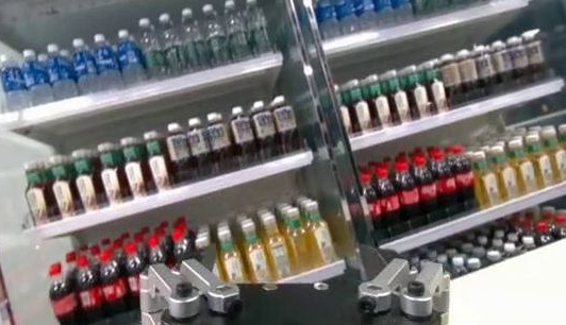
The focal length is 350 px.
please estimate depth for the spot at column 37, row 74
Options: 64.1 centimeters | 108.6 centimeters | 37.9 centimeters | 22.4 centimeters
108.6 centimeters
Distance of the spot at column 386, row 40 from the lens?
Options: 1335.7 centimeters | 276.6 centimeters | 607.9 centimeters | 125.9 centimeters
125.9 centimeters
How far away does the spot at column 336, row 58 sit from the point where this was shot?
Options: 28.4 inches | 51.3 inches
51.3 inches
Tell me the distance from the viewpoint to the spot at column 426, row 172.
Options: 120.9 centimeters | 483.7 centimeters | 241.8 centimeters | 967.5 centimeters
120.9 centimeters
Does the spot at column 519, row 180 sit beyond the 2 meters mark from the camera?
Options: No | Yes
No
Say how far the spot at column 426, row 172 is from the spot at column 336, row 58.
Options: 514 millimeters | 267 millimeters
514 millimeters
